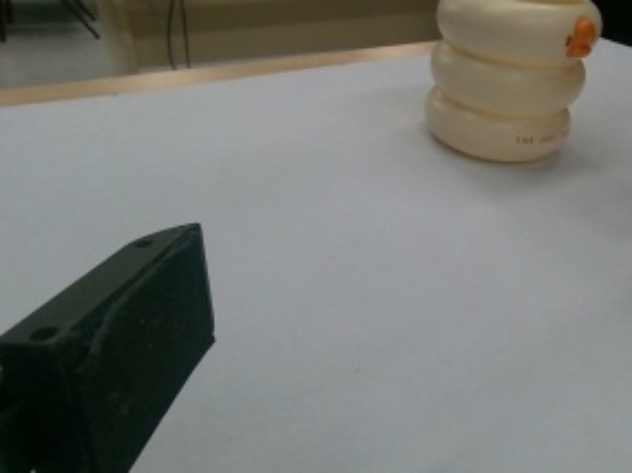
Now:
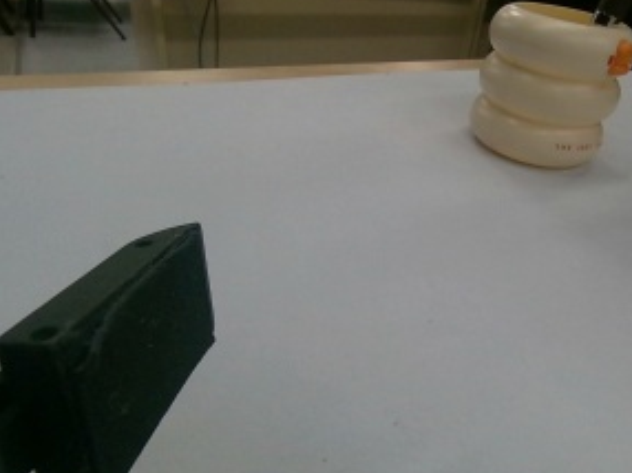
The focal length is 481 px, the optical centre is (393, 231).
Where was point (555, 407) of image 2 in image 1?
[500, 470]
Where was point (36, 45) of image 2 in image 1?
[7, 50]
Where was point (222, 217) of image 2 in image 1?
hidden
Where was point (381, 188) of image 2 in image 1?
[321, 204]
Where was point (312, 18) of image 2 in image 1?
[284, 4]
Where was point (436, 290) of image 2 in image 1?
[372, 328]
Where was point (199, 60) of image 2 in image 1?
[170, 57]
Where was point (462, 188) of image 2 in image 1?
[414, 196]
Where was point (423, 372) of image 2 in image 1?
[347, 437]
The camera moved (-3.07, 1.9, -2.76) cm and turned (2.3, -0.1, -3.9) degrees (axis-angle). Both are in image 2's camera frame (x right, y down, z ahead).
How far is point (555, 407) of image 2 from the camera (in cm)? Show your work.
Same point in image 1: (500, 470)
Lens distortion: small
Corrected for the turn = (500, 470) rotated by (-2.3, 0.1, 3.9) degrees = (486, 502)
Shift in y = 502 - 407 = 95 px
Pixels from centre = 502 - 231 = 271 px
Depth = (focal length × move down - pixels from centre × move ahead) / shift = (481 × 1.9 - 271 × (-2.76)) / 95 = (913.9 - (-747.96)) / 95 = 1661.86 / 95 = 17.5 cm
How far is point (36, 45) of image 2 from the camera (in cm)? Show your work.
Same point in image 1: (7, 50)
Lens distortion: small
Corrected for the turn = (7, 50) rotated by (-2.3, 0.1, 3.9) degrees = (27, 47)
Shift in x = 27 - 36 = -9 px, too small to triangulate
Estimated depth ≈ 246.5 cm
